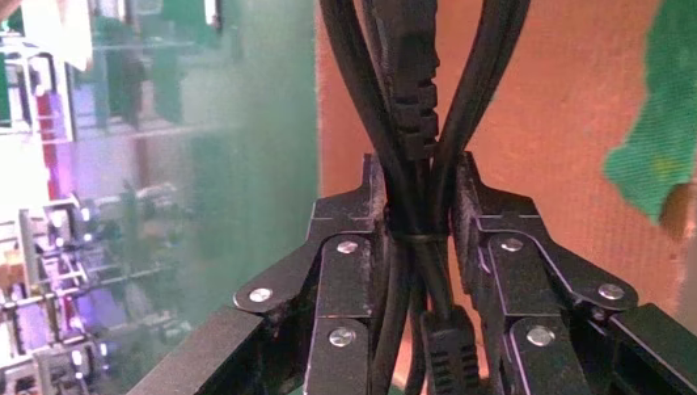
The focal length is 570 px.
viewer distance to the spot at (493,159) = 26.9 centimetres.
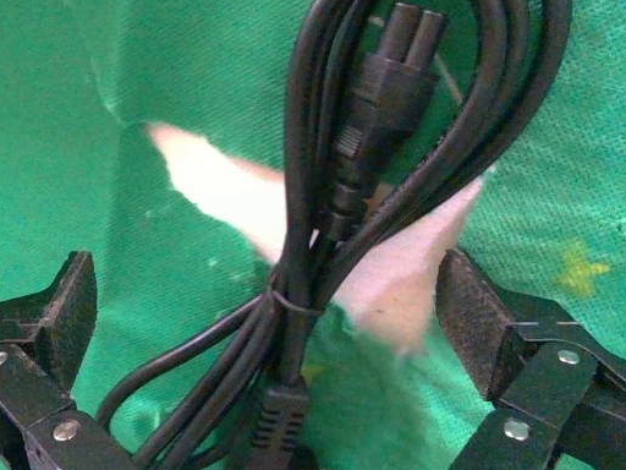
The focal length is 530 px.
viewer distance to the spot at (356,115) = 14.2 centimetres.
